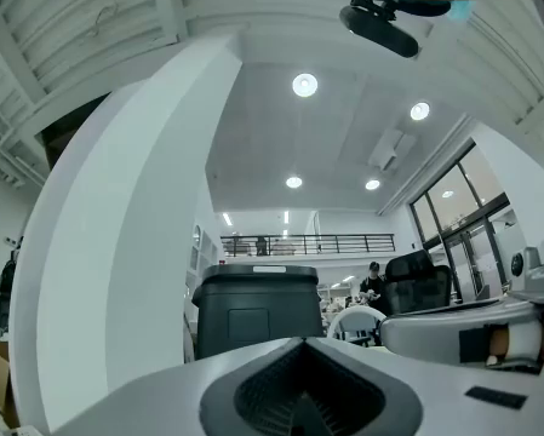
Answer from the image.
The picture puts the surface at (246, 248) at a depth of 6.09 m.
The dark bin at (256, 305) is at a depth of 0.64 m.
Of the two, the surface at (316, 137) and the surface at (431, 305), the one nearest the camera is the surface at (431, 305).
